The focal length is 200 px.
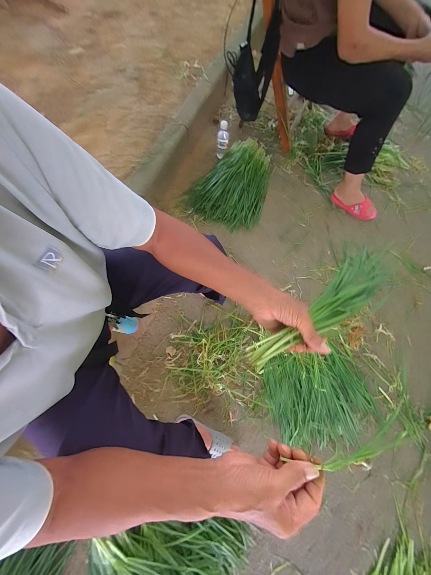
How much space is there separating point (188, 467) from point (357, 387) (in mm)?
825

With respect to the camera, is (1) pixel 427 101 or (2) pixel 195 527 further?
(1) pixel 427 101

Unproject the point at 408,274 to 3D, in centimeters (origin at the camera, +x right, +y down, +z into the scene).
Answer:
(93.0, -6.3, 95.5)

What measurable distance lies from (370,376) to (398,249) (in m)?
0.64

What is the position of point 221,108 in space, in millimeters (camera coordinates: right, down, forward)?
(34, -1082, 1198)

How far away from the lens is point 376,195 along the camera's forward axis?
3.530 feet

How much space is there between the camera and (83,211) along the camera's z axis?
0.24 m

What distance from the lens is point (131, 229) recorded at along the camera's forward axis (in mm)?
300

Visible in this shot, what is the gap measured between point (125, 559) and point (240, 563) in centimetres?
41.2

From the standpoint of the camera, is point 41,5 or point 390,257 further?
point 41,5

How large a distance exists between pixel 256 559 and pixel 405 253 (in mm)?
1381

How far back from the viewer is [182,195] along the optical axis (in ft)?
3.35

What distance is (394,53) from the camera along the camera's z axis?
0.65 metres

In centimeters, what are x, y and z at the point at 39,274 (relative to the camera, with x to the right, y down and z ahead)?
(-19.5, -1.5, 22.0)

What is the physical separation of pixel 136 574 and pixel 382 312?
1.19m

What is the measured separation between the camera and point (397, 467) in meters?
0.74

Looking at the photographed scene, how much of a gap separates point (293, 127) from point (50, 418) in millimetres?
1556

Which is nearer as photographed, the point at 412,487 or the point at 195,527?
the point at 195,527

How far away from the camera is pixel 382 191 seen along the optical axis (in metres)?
1.07

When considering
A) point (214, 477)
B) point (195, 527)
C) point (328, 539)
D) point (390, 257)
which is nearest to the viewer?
point (214, 477)

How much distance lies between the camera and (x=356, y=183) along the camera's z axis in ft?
3.00

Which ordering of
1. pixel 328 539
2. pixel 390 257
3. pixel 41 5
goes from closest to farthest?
pixel 328 539, pixel 390 257, pixel 41 5

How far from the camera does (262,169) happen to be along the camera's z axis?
102.2 centimetres
